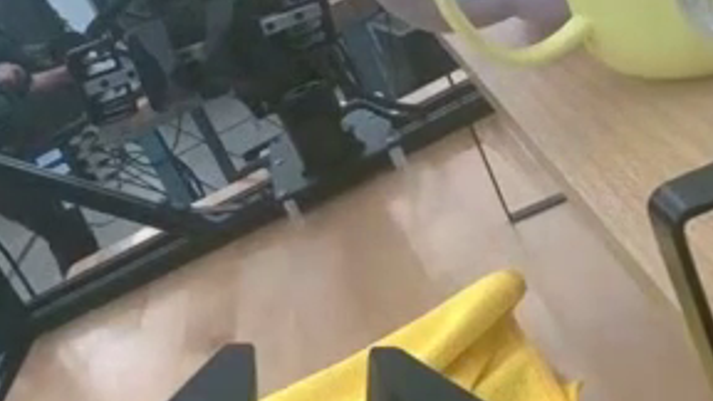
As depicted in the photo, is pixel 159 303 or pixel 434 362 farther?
pixel 159 303

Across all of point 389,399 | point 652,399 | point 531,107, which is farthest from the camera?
point 652,399

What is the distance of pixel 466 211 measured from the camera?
0.606 metres

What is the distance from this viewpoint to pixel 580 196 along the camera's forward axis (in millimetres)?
213

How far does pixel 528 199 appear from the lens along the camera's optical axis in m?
0.584

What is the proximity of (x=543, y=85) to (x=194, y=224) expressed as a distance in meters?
0.533

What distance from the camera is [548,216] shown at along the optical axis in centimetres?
54.9

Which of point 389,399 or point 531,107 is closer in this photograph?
point 389,399

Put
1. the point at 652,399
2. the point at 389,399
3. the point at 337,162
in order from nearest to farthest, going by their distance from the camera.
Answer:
the point at 389,399 → the point at 652,399 → the point at 337,162

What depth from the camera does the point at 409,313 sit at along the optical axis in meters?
0.509

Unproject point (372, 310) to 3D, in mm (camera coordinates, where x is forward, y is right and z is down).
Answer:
(532, 9, 73)

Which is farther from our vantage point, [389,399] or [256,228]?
[256,228]

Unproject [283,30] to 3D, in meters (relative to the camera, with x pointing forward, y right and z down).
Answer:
(0.587, -0.055, -0.122)

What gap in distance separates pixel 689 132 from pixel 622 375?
7.68 inches

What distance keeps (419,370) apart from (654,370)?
315 mm

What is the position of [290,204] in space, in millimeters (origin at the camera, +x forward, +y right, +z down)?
(759, -64, 4)

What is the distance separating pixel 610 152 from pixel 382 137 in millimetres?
540

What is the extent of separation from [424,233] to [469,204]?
0.138 ft

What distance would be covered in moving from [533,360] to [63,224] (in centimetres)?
56.2

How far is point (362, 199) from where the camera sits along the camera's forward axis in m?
0.723

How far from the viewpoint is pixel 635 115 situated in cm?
24.5

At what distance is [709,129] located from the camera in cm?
21.5

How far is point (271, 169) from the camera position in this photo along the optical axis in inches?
31.15
